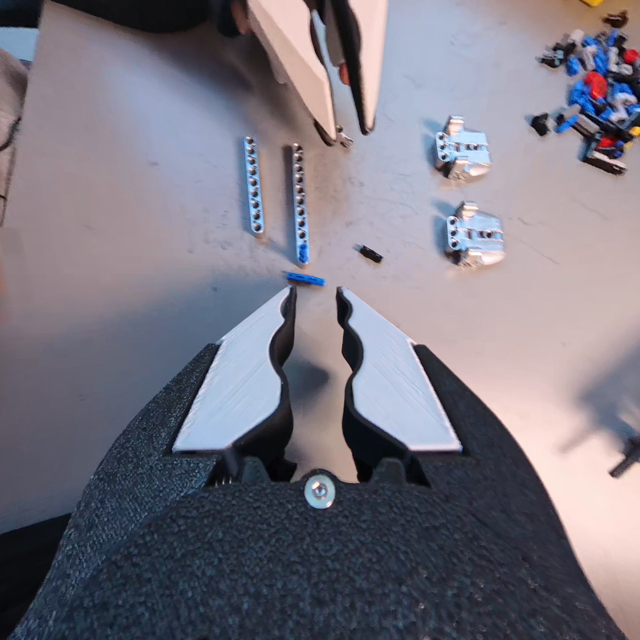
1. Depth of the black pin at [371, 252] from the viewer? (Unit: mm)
174 millimeters.
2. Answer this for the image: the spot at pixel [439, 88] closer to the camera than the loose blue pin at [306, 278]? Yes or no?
No.
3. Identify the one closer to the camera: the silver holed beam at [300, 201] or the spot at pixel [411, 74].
The silver holed beam at [300, 201].
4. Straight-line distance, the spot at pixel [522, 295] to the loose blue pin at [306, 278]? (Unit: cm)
14.4 centimeters.
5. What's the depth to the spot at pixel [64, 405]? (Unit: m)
0.152 meters.
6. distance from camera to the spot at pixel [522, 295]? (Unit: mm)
179 millimeters.
